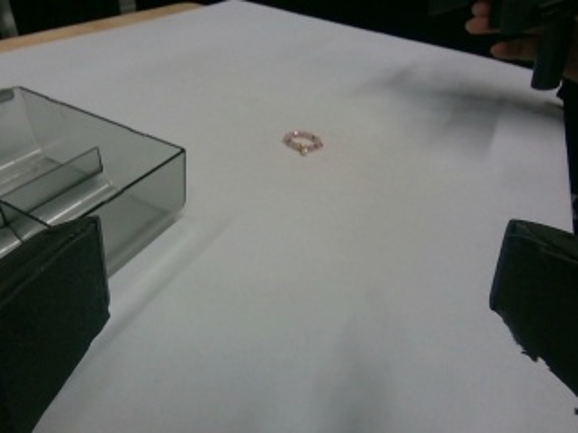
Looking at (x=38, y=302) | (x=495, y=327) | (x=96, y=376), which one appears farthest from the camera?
(x=495, y=327)

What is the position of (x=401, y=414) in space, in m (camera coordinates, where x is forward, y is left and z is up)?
(0.151, -0.043, -0.075)

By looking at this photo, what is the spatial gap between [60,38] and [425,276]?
503 millimetres

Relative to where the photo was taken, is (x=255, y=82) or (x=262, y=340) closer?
(x=262, y=340)

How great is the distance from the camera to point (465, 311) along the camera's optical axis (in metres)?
0.196

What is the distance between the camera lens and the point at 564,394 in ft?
0.557

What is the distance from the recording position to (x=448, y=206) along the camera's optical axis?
0.264 m

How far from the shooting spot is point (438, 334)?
0.182 metres

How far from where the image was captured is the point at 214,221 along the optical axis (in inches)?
8.72

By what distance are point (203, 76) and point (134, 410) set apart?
1.077 feet

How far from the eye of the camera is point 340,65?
0.458m

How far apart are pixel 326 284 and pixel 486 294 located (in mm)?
83

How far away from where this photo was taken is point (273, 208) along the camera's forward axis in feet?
0.780

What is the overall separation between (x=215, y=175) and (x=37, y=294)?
0.198m

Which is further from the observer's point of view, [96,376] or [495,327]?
[495,327]

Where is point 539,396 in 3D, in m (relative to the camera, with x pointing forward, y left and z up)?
(0.167, -0.102, -0.074)

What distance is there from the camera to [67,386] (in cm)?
13.8
